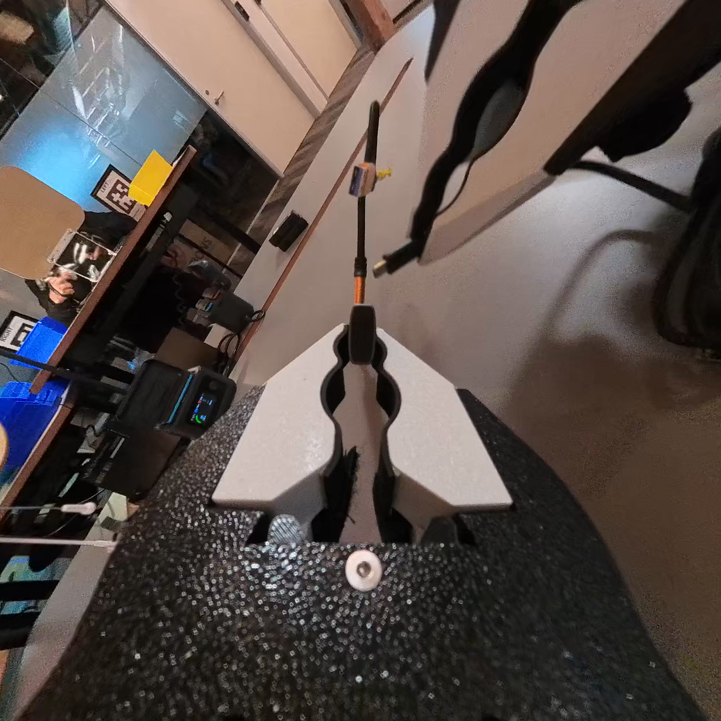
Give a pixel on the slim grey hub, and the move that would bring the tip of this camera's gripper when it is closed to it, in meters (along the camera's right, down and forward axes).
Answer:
[361,335], offset (0.000, 0.006, -0.045)

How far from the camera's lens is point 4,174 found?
102.1cm

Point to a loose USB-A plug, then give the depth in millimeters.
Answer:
(362,181), 141 millimeters

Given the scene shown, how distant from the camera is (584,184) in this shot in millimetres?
182

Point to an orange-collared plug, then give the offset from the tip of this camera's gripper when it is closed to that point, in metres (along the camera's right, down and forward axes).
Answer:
(359, 284), offset (-0.001, -0.028, 0.020)

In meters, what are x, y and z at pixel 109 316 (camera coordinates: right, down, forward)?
(-1.083, -0.191, 1.307)

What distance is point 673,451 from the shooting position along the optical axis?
0.364ft

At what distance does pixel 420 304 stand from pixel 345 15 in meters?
5.632

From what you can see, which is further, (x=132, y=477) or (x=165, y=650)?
(x=132, y=477)

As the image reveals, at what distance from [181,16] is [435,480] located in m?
4.705

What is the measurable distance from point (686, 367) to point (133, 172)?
13.360 ft

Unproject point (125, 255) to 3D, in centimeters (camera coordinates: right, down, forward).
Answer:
(-97.8, -43.8, 126.2)

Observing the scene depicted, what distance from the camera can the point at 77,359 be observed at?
4.174 feet

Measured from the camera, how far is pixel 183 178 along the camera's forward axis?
1390 mm

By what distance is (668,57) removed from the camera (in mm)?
76

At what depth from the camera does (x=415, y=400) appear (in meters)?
0.090

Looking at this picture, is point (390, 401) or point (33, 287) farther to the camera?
point (33, 287)

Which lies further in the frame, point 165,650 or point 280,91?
point 280,91

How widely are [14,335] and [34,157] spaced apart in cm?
187.3

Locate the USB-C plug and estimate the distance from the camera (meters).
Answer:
(396, 261), 0.148 meters

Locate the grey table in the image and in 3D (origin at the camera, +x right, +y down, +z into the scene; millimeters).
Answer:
[546, 429], at (86, 32, 140)

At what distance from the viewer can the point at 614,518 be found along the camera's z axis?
0.371ft
